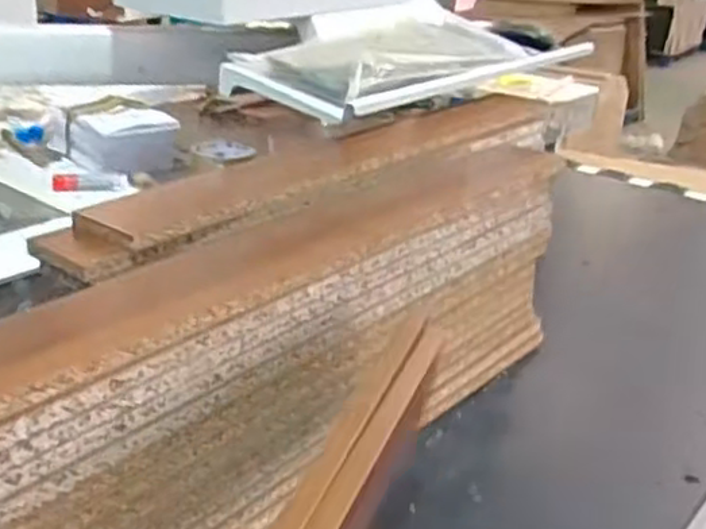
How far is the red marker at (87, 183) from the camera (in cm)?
107.6
